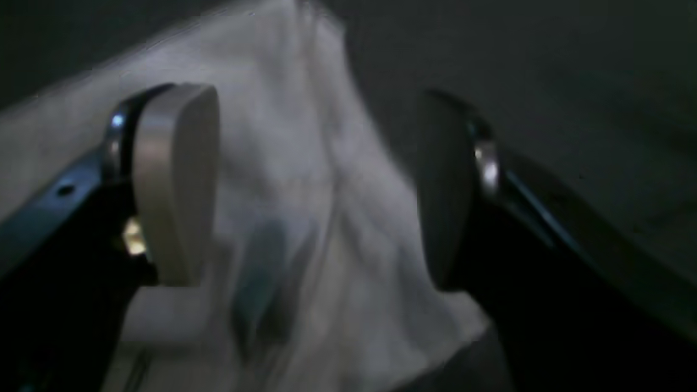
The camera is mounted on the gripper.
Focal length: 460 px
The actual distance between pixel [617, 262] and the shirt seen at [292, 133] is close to 0.20 meters.
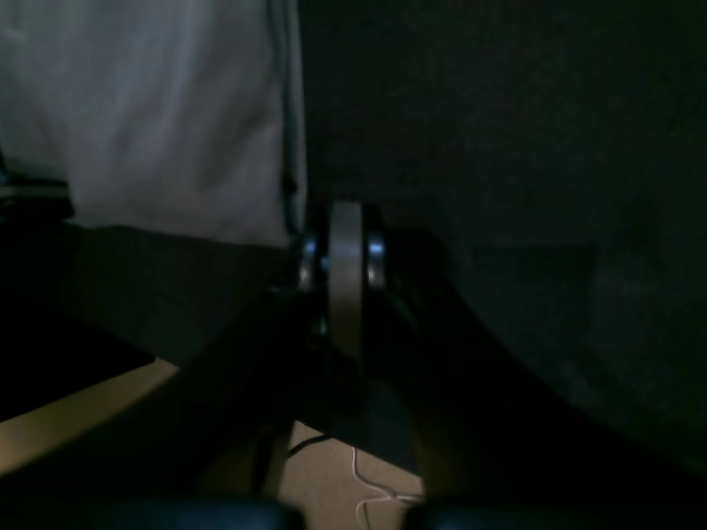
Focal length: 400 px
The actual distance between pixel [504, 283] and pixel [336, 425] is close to 0.11 meters.
